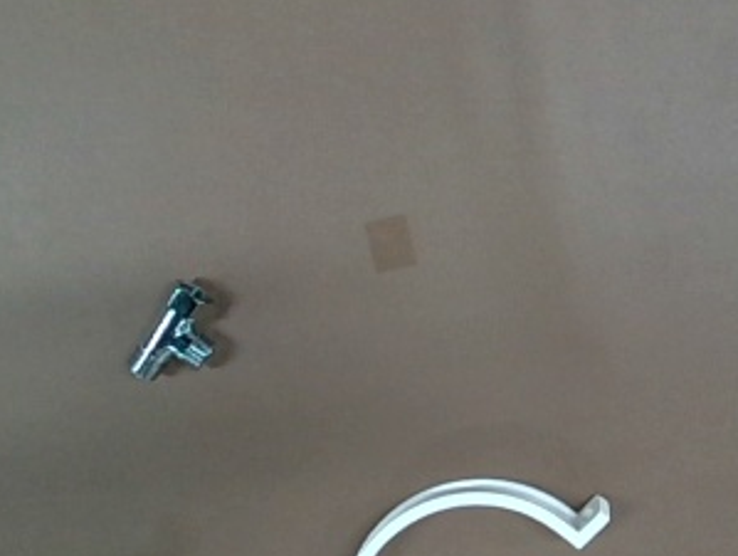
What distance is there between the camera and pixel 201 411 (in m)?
0.57

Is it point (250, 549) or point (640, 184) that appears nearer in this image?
point (640, 184)

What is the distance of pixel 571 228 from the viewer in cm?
53.6

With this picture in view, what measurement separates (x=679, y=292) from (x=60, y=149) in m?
0.36

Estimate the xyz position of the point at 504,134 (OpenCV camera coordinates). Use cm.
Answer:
(7.7, -8.1, 53.4)

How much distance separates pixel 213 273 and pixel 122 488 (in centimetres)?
13.8

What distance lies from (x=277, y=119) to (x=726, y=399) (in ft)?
0.99

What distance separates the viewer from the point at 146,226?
56.0cm

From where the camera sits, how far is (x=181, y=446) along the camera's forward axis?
1.876 ft

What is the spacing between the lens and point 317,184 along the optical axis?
547 millimetres

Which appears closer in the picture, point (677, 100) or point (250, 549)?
point (677, 100)

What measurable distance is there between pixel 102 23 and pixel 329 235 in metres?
0.18

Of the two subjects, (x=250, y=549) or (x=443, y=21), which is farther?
(x=250, y=549)

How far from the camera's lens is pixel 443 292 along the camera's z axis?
547mm

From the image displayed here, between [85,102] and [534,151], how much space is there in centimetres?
25.7

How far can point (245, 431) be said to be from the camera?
0.57m

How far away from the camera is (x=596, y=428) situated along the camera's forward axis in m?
0.55

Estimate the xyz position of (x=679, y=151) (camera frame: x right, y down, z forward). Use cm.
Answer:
(17.6, -7.1, 52.5)

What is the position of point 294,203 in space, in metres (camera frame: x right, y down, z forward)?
(-0.041, -0.043, 0.550)

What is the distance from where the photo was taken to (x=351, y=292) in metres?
0.55

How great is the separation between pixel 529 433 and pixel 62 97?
32.9 centimetres
